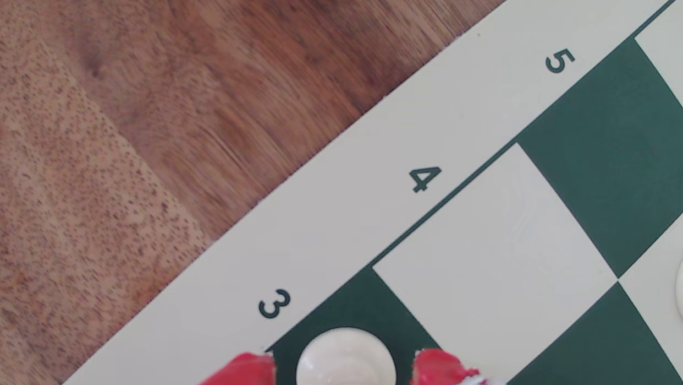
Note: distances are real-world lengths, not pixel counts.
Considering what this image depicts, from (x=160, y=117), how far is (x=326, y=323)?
5.1cm

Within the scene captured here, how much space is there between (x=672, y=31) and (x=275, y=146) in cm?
9.0

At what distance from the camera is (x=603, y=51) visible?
0.13 meters

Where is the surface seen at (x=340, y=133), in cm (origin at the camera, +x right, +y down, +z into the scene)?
(0.0, -1.1, 12.8)

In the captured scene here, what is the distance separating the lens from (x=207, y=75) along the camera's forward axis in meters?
0.13

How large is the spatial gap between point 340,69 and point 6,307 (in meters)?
0.09

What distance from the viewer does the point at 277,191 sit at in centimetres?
12.6

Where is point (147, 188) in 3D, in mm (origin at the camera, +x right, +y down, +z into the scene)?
(-38, -1, 127)

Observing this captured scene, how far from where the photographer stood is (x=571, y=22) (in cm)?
12.9

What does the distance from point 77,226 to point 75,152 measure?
0.01 m

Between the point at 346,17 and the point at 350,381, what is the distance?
6.8 cm

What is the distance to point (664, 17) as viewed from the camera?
130 millimetres

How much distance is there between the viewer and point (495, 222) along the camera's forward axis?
12.9 cm

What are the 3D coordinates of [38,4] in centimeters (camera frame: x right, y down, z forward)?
(-6.4, -4.1, 12.5)

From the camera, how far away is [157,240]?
12.7cm

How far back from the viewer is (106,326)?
12.8 centimetres

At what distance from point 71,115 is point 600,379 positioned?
122 mm

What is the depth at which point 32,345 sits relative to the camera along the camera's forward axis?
127mm
